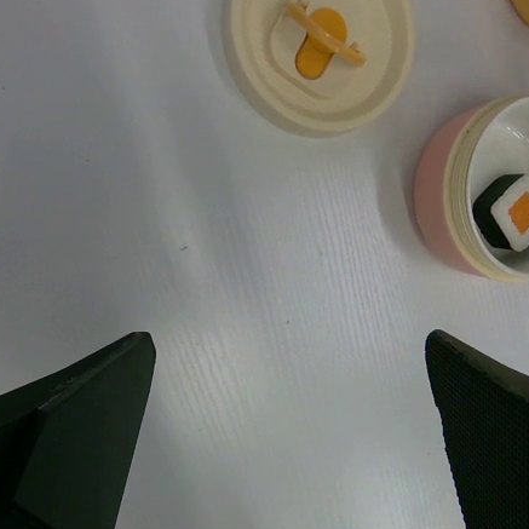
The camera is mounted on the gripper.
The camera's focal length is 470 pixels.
Does the right half of the photo contain less or more of the orange-centred sushi roll at x=519, y=213 than the left half?
Answer:
more
When the wrist drifts right in the image from above the orange-centred sushi roll at x=519, y=213, is it going away from or toward the orange-print lid at x=276, y=76?
Answer:
away from
